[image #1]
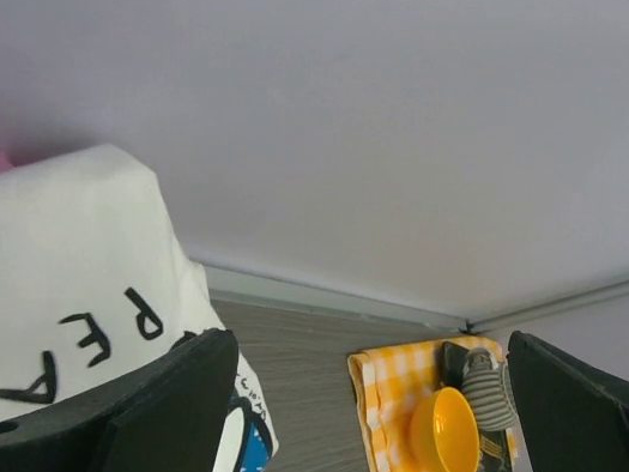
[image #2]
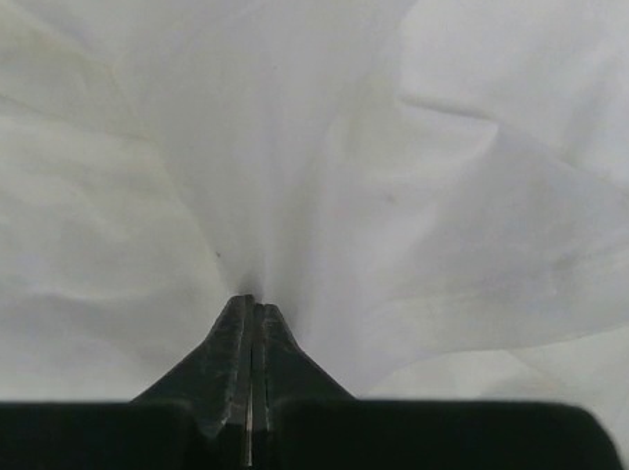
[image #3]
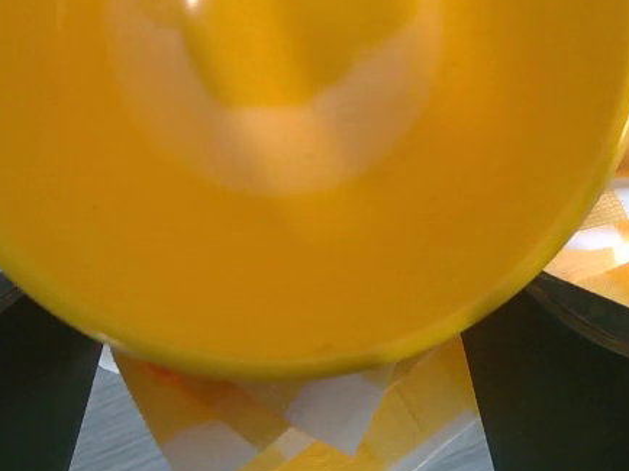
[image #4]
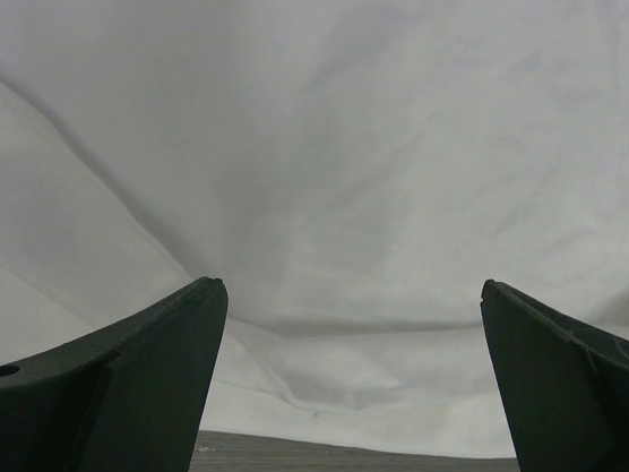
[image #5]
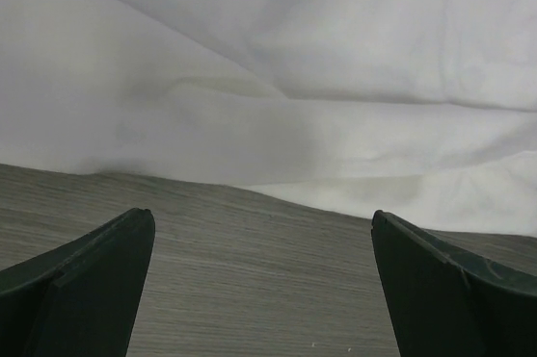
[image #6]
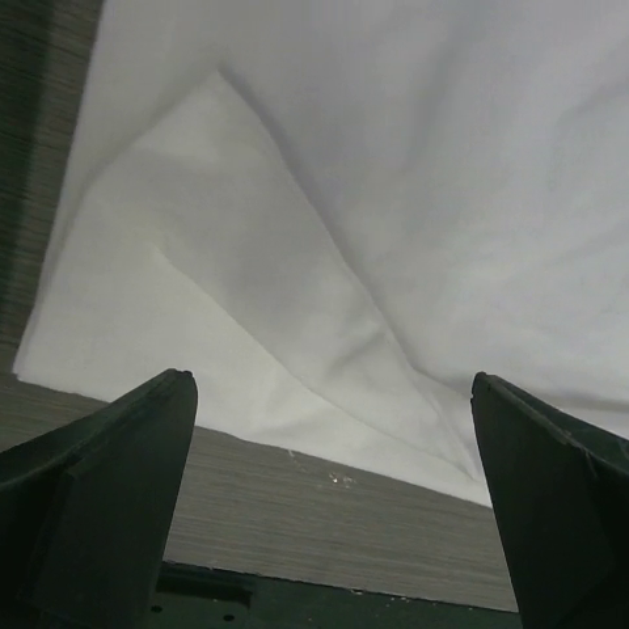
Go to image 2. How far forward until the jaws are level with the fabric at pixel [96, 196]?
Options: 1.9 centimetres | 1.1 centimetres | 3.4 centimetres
3.4 centimetres
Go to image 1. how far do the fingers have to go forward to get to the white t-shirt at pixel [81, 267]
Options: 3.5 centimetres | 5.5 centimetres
5.5 centimetres
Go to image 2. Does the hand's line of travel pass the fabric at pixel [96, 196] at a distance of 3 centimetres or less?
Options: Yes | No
No
